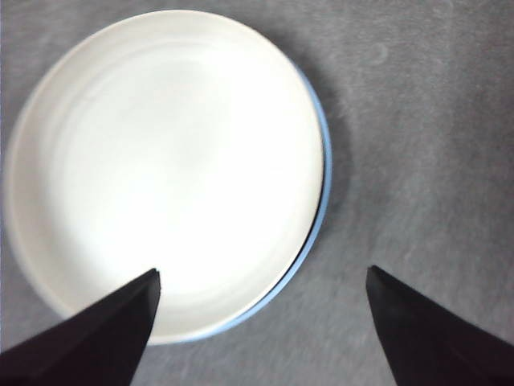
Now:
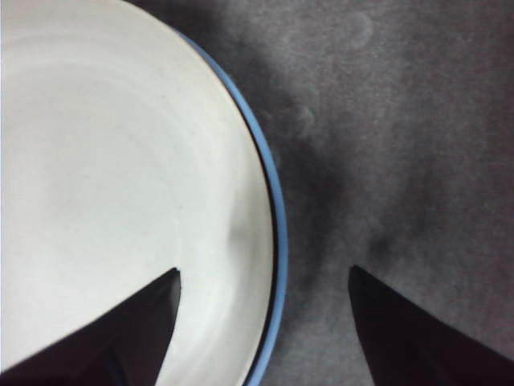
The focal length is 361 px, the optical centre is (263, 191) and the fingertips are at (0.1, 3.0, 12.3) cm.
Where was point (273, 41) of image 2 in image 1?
[324, 57]
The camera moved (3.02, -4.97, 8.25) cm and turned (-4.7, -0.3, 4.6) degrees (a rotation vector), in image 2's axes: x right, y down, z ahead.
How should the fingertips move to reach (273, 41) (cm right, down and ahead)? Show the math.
In image 1: (324, 57)
Lens distortion: small
Without the rotation = (324, 57) rotated by (4.7, 0.3, -4.6) degrees = (316, 17)
Shift in x = 316 - 273 = 43 px
Pixels from centre = 316 - 263 = 53 px
Depth = (focal length × move right - pixels from centre × move ahead) / shift = (361 × 3.02 - 53 × 8.25) / 43 = (1090.22 - 437.25) / 43 = 652.97 / 43 = 15.2 cm
Right of the camera = (x - centre x) × depth / focal length = (273 - 263) × 15.2 / 361 = 0.4 cm
Down from the camera = (y - centre y) × depth / focal length = (41 - 191) × 15.2 / 361 = -6.3 cm
From the fingertips = (right, down, depth) - fingertips = (0.4, -6.3, 15.2) - (0.1, 3.0, 12.3) = (0.3, -9.3, 2.9) cm
If I closed now, would that point be between the fingertips? no
